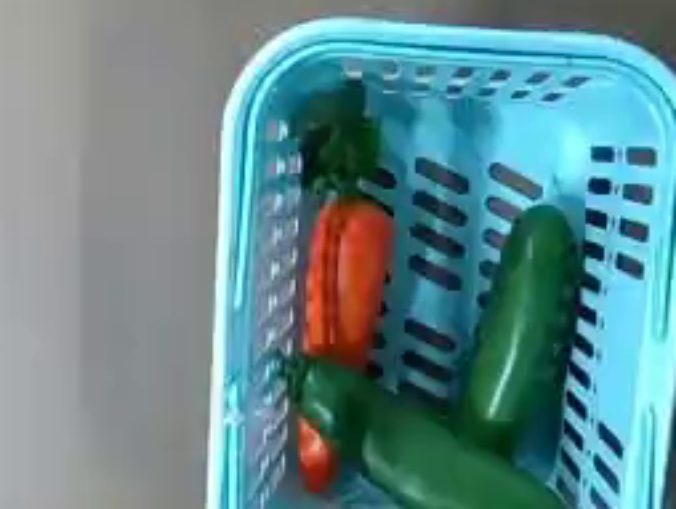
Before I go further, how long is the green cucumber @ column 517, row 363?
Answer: approx. 13.0 cm
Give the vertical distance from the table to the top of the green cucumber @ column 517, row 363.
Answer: approx. 4.8 cm
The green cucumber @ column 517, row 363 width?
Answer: approx. 4.5 cm
